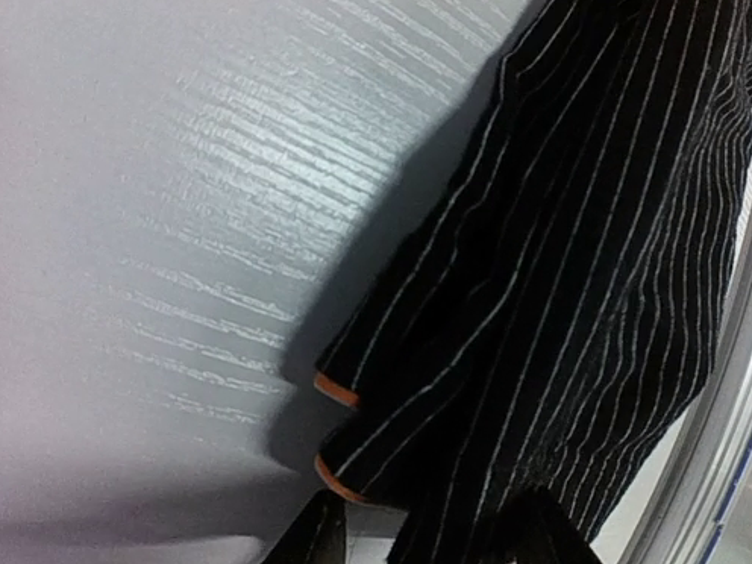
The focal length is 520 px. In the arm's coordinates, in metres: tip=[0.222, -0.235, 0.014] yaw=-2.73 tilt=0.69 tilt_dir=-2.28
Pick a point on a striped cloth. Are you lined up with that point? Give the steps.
Striped cloth: pixel (528, 344)
Where the gripper would land if lowered straight down: (429, 515)
Gap right in the image: about 0.013 m
Gap up in the image: about 0.037 m
Image right, in the arm's axes = (cos(yaw), sin(yaw)) = (cos(-2.73), sin(-2.73)) = (-0.916, -0.400)
Image up, in the arm's axes = (-sin(yaw), cos(yaw)) = (0.400, -0.916)
Move = gap right * image right + gap up * image up = 0.013 * (-0.916, -0.400) + 0.037 * (0.400, -0.916) = (0.003, -0.039) m
Target = tip + move = (0.222, -0.235) + (0.003, -0.039) = (0.225, -0.274) m
Distance to move = sqrt(0.003^2 + (-0.039)^2) = 0.039 m
Lined up (within 0.02 m)? 0.039 >= 0.02, so no
